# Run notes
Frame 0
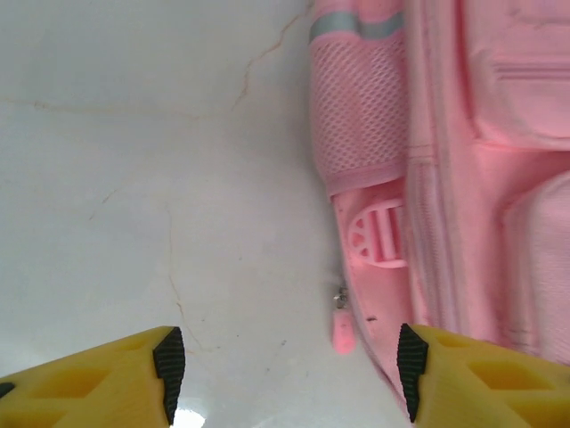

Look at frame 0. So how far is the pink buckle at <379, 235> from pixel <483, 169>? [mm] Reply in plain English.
They're about 55 mm apart.
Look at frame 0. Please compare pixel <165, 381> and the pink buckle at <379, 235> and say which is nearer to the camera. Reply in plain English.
The closer one is pixel <165, 381>.
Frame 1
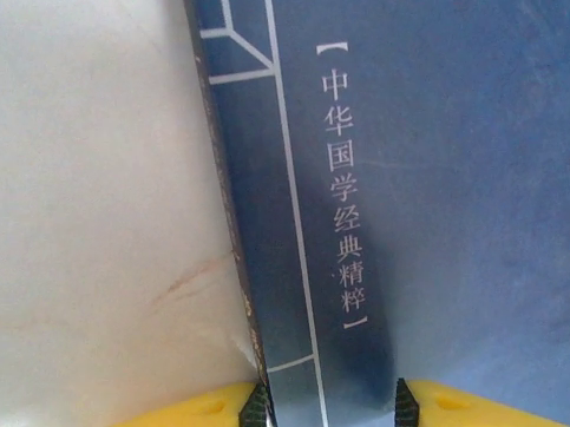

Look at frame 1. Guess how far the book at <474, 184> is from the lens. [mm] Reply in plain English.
Roughly 83 mm from the viewpoint.
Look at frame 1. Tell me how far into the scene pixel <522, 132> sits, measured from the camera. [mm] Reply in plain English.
Roughly 83 mm.
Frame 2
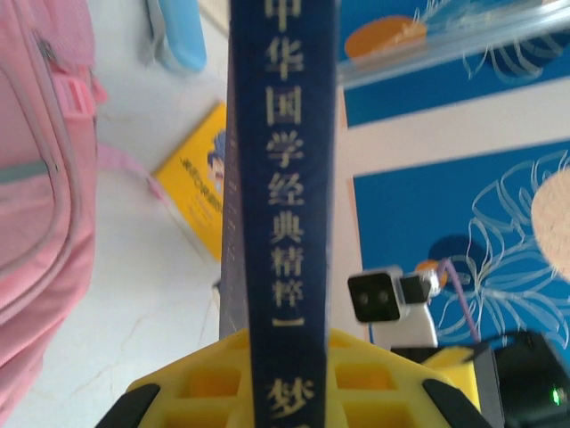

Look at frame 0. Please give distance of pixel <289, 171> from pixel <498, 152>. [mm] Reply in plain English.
I'd say 110 mm.
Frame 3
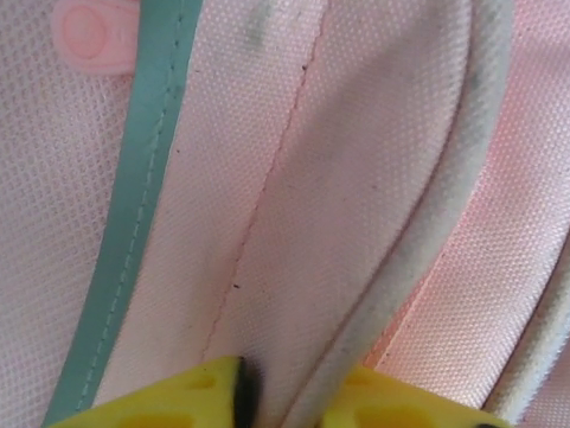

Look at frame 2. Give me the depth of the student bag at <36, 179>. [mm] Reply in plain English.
216 mm from the camera.
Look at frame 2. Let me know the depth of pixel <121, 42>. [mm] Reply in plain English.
Depth: 386 mm.
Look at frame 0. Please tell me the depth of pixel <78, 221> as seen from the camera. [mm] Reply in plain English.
Maybe 212 mm.
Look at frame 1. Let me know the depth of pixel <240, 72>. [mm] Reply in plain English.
Approximately 65 mm.
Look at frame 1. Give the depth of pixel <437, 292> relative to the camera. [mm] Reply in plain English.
About 89 mm from the camera.
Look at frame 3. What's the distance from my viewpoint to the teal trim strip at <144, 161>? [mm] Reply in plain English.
93 mm, roughly.
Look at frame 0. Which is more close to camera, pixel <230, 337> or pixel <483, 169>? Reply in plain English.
Pixel <483, 169>.
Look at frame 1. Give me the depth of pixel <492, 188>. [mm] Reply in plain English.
Estimated at 85 mm.
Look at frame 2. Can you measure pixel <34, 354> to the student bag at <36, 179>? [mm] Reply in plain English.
I'd say 107 mm.
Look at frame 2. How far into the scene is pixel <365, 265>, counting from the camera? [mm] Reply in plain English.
It's roughly 744 mm from the lens.
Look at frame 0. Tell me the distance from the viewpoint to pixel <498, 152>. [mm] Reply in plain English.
Roughly 155 mm.
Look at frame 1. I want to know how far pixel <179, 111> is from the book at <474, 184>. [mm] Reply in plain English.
About 53 mm, straight-line.
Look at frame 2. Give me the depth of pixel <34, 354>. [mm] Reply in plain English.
Estimated at 209 mm.
